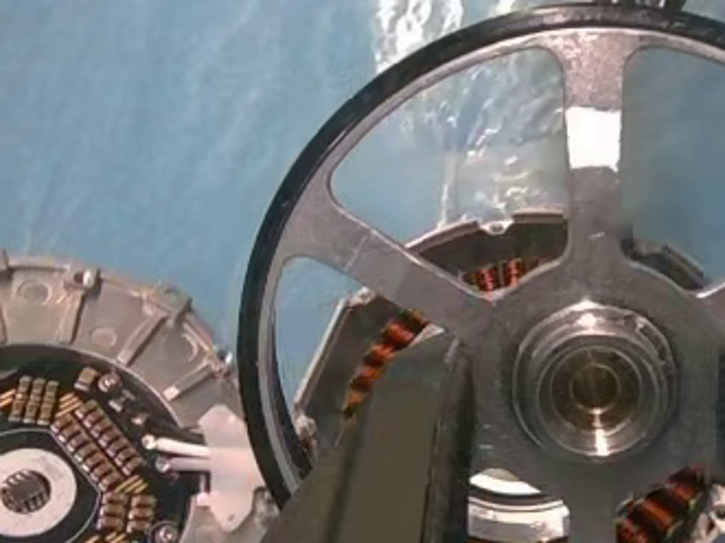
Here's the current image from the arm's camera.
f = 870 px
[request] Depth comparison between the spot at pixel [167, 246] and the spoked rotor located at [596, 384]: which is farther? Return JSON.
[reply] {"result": "spot at pixel [167, 246]"}
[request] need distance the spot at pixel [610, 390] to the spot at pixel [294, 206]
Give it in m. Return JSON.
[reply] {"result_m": 0.051}
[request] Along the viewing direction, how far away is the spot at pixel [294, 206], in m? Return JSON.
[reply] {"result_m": 0.123}
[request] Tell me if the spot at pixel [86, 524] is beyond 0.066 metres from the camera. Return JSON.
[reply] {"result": true}
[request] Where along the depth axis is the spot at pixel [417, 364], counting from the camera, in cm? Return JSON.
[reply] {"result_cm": 8.8}
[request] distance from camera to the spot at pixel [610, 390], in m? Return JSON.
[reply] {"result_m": 0.098}
